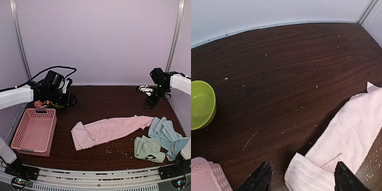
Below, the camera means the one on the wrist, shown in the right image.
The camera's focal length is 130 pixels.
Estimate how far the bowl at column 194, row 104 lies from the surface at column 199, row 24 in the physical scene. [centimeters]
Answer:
~27.0 centimeters.
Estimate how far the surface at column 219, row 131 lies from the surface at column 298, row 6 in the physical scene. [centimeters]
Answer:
~51.2 centimeters.
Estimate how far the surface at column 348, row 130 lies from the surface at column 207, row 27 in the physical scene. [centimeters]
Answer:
~54.5 centimeters.
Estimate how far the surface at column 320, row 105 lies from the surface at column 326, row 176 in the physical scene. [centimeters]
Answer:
~18.2 centimeters.
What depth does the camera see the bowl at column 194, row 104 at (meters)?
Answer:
~0.279 meters.
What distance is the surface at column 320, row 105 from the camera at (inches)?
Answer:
~13.6 inches.
